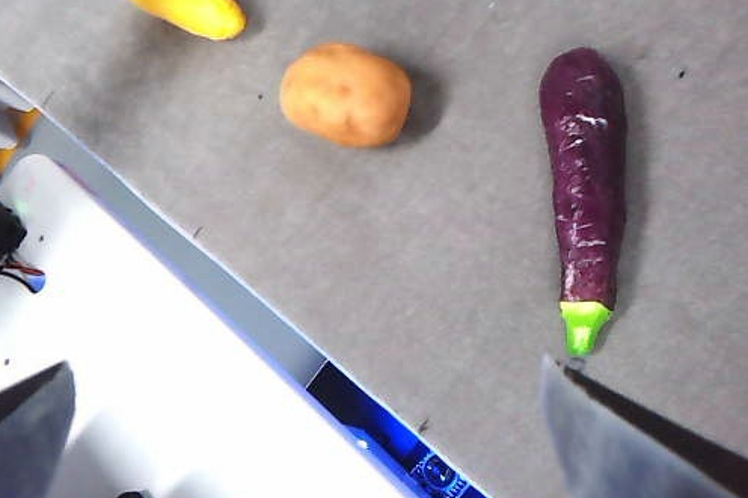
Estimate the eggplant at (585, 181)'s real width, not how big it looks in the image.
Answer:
Around 3.6 cm, I'd say.
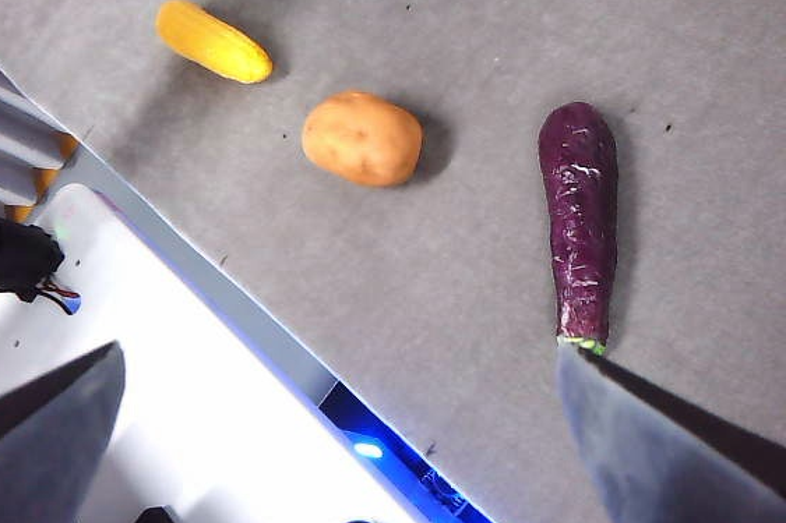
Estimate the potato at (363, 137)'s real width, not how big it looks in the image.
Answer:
Around 6.1 cm, I'd say.
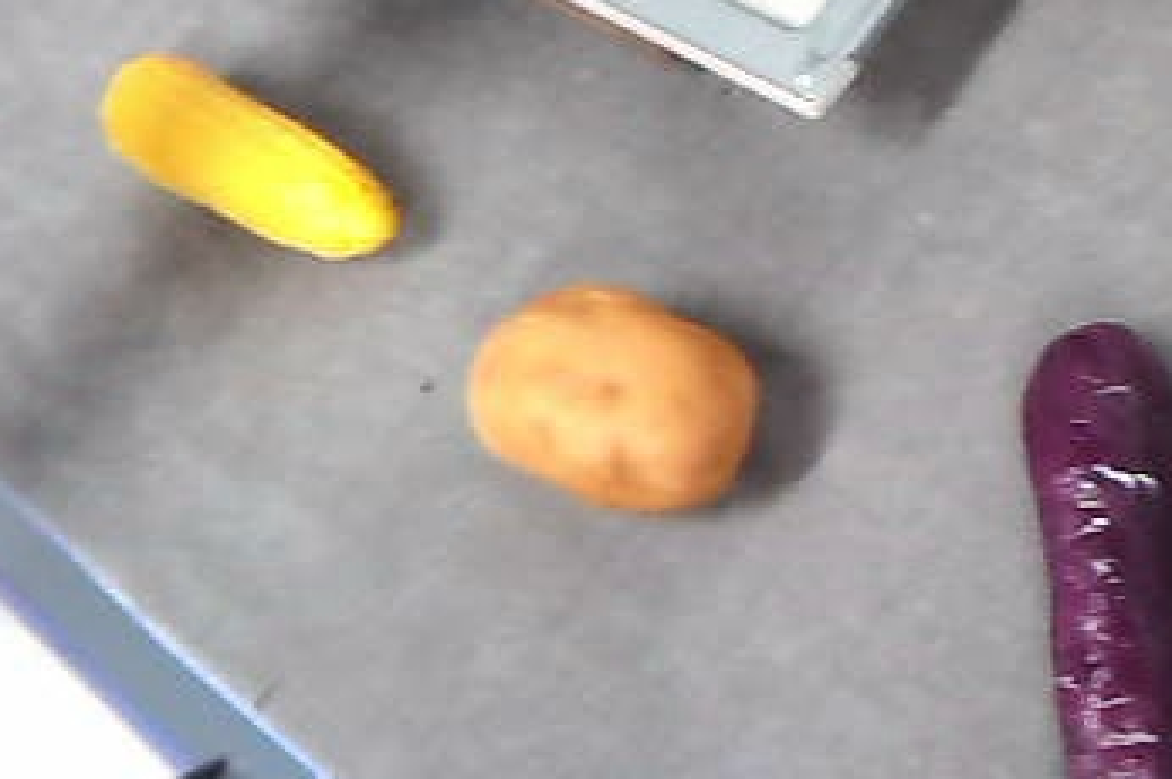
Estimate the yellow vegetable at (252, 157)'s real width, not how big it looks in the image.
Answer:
Around 4.4 cm, I'd say.
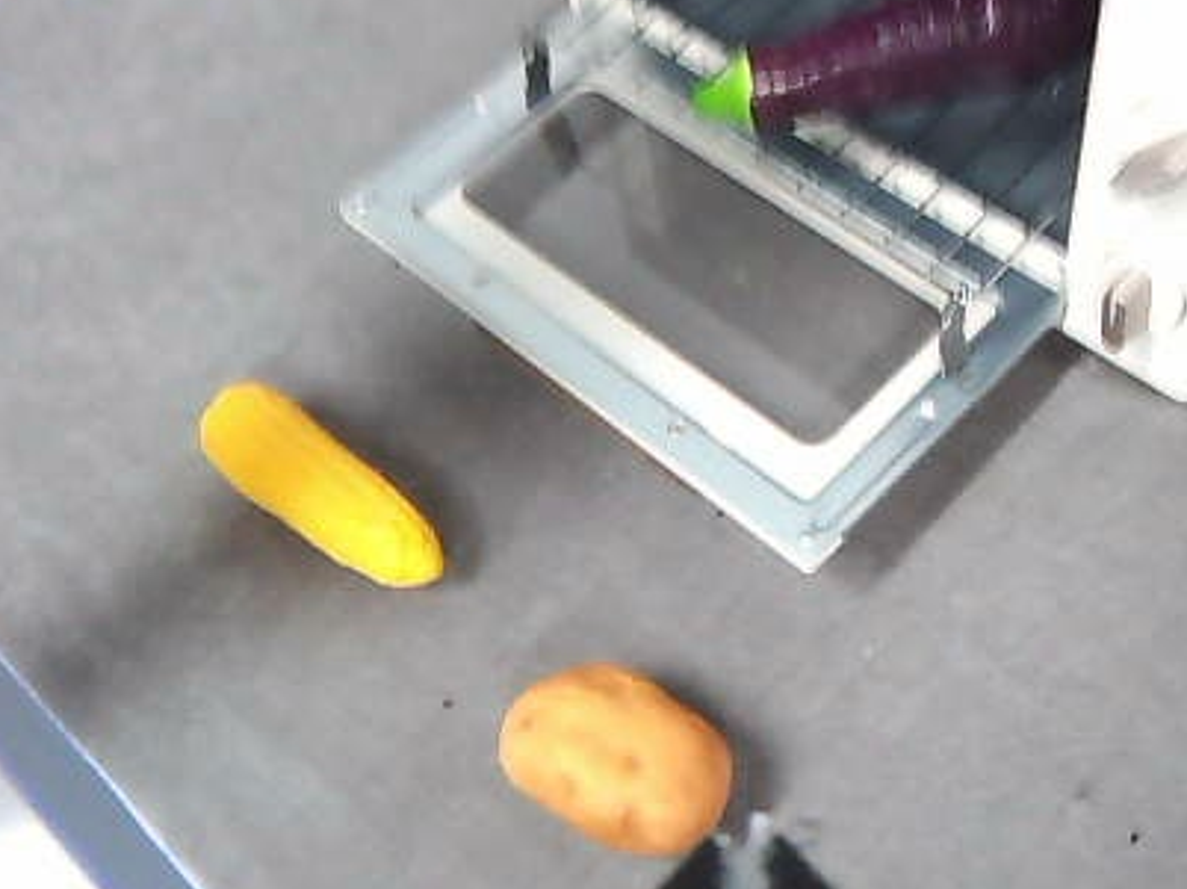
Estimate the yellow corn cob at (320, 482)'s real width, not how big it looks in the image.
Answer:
Around 4.2 cm, I'd say.
